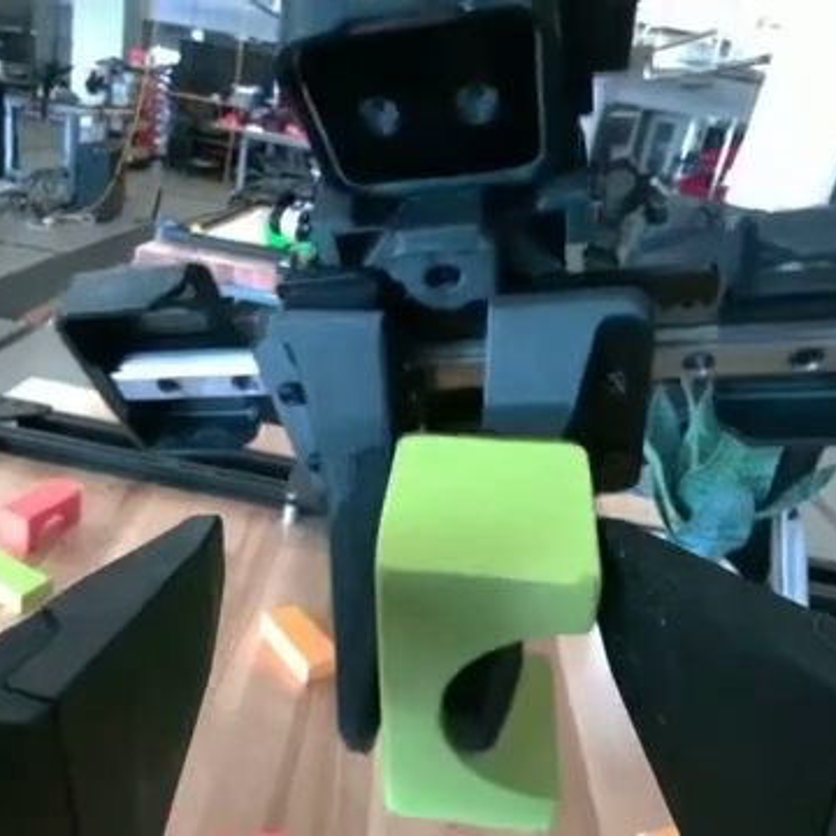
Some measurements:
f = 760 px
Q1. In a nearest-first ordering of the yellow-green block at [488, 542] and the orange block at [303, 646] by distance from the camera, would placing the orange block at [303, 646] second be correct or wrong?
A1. Correct

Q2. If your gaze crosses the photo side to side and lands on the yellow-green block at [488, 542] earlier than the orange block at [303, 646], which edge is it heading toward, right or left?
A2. Left

